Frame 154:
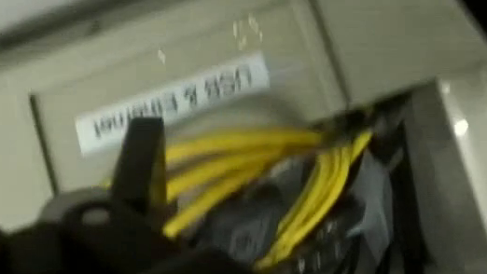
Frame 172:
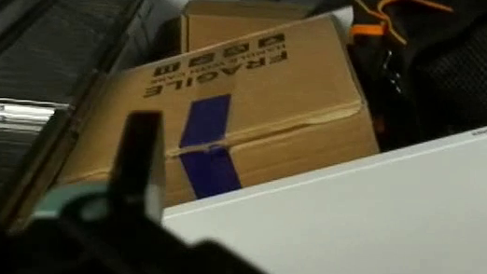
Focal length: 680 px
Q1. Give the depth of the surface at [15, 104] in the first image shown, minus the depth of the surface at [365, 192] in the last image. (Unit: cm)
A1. -37.6 cm

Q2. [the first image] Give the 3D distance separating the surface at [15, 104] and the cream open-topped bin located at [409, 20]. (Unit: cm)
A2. roughly 13.4 cm

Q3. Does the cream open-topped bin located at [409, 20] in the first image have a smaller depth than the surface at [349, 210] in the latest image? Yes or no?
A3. yes

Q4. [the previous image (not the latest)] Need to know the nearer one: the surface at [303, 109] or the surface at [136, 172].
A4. the surface at [136, 172]

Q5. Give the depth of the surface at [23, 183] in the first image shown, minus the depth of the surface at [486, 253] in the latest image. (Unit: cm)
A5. -40.5 cm

